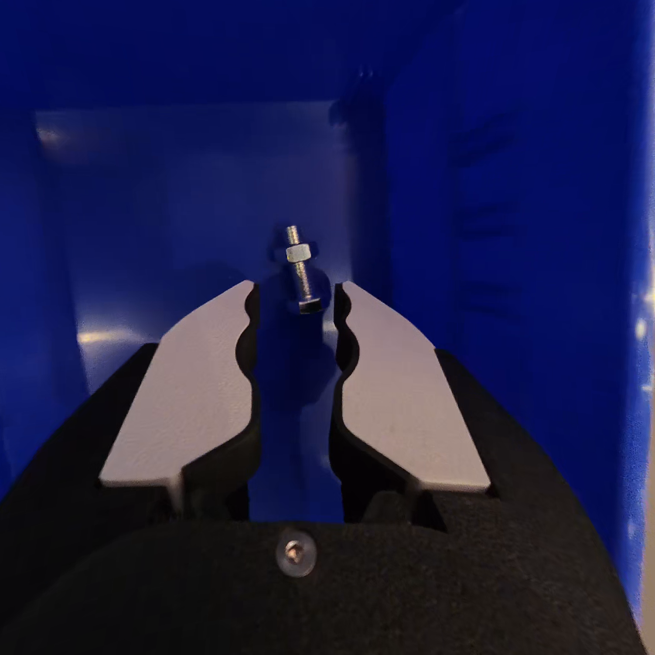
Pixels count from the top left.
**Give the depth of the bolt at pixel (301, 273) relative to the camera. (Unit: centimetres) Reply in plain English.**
The distance between the lens and the bolt at pixel (301, 273) is 14.6 cm.

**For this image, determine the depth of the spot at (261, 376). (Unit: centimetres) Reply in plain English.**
The depth of the spot at (261, 376) is 16.4 cm.

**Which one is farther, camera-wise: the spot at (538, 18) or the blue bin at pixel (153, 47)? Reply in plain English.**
Measured from the camera, the farther of the spot at (538, 18) and the blue bin at pixel (153, 47) is the blue bin at pixel (153, 47).

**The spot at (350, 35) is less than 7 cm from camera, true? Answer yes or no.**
no

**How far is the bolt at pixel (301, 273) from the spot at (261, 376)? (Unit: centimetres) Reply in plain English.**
The estimated distance from the spot at (261, 376) to the bolt at pixel (301, 273) is 5.3 cm.

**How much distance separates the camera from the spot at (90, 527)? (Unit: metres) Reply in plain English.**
The camera sees the spot at (90, 527) at a depth of 0.054 m.

